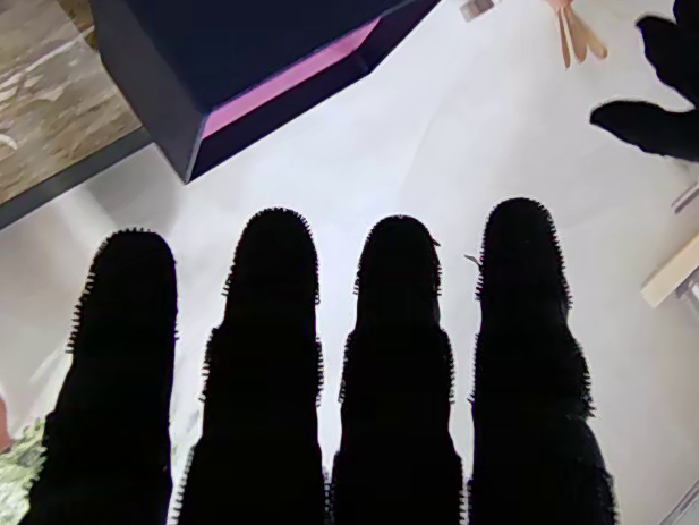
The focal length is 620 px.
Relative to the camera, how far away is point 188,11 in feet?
0.664

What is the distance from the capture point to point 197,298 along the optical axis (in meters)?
0.576

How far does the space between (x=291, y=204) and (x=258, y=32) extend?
402 millimetres

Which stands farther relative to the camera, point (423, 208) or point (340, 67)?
point (423, 208)

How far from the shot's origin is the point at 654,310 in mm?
707

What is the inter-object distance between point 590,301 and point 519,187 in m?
0.151

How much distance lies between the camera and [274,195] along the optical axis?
1.981 ft

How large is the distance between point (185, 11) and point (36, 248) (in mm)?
394

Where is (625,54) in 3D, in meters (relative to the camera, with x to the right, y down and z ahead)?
(0.341, -0.256, 0.724)

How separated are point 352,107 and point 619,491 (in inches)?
19.96

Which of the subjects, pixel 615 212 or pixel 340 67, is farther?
pixel 615 212

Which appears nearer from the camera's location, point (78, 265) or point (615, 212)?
point (78, 265)

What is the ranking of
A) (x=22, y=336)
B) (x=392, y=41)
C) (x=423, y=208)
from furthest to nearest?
(x=423, y=208)
(x=22, y=336)
(x=392, y=41)

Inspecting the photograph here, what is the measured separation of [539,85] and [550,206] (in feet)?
0.469

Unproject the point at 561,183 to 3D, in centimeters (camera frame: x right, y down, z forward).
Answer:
(24.3, -9.1, 69.0)

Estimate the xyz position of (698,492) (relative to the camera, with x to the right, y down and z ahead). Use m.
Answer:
(0.405, 0.266, 0.709)

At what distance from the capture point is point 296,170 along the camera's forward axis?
61.2 centimetres

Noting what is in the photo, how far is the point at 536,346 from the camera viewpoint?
0.318ft

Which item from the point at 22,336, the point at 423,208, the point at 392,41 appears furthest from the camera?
the point at 423,208

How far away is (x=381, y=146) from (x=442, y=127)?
0.075m

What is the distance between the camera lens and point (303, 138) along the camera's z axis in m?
0.615

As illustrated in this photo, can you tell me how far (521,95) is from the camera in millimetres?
687

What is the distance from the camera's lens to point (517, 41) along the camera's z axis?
69.1 centimetres
